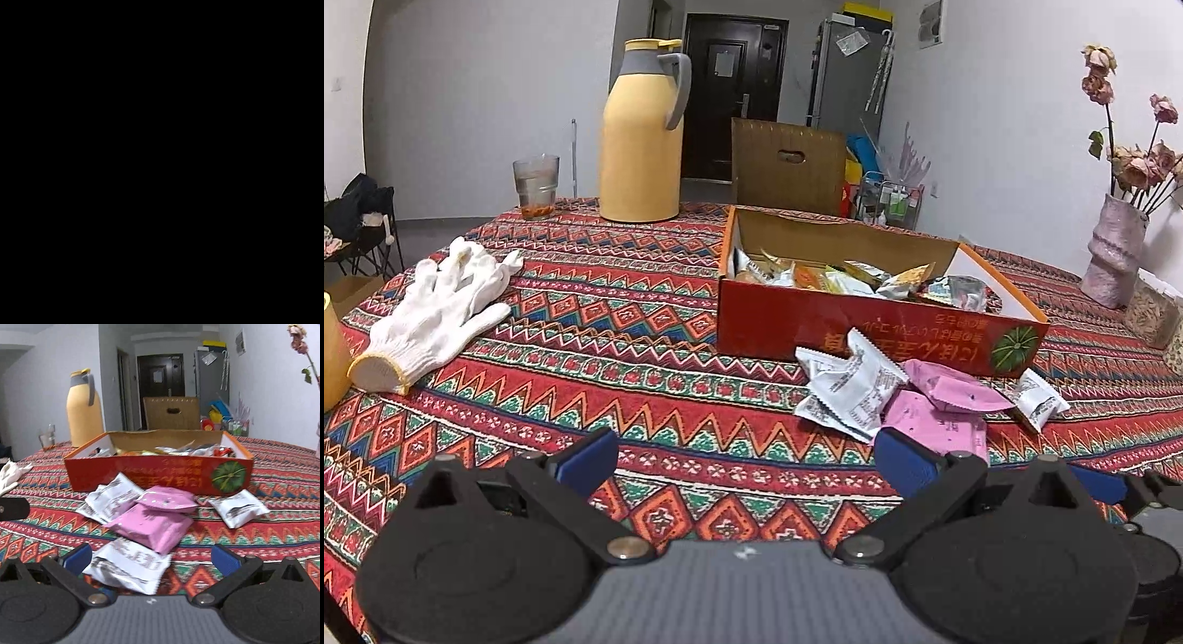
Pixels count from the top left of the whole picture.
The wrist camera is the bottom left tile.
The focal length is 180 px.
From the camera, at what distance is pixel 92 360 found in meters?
2.25

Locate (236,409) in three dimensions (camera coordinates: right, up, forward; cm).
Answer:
(110.2, 108.7, 233.6)

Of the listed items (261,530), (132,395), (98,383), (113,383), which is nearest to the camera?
(261,530)

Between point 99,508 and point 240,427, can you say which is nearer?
point 99,508

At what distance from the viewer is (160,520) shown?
0.21m

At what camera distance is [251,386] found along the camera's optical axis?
1.65 meters

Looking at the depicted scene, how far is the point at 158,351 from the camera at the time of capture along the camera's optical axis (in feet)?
12.67

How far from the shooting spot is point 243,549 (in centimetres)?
19.1

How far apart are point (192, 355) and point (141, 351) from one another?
1.30 metres

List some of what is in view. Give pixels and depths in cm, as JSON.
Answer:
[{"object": "red carton", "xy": [159, 474], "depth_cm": 29.2}]

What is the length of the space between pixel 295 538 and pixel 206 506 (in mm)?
145

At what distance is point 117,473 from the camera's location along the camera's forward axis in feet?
0.98

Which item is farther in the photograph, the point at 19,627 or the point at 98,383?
the point at 98,383

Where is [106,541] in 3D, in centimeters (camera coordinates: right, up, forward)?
(-6.6, -7.0, 21.3)

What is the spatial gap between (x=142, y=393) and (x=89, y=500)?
493.5 cm

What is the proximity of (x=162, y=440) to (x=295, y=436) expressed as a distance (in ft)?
3.38

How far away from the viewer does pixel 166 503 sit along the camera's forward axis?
22.0cm

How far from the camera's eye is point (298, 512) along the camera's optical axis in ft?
0.81
